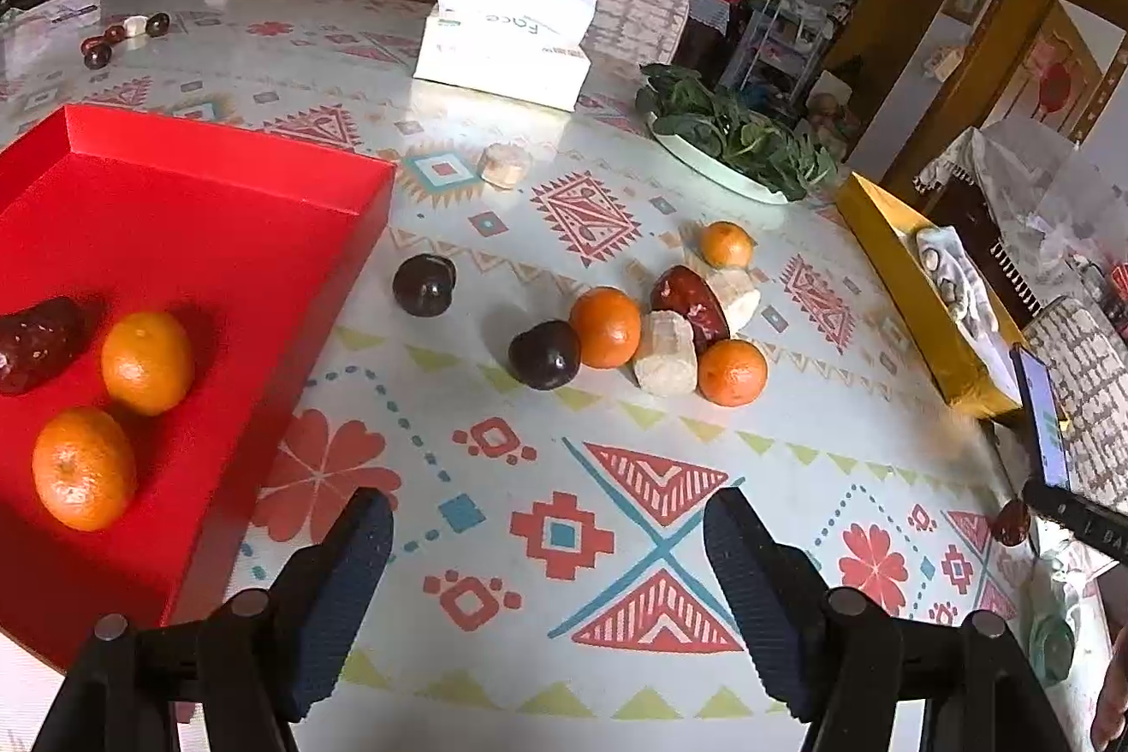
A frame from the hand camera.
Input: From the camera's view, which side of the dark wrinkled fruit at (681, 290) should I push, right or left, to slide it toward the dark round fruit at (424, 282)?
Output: right
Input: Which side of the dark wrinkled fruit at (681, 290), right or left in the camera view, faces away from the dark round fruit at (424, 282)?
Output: right
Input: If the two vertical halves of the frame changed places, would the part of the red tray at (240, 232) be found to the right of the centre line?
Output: yes
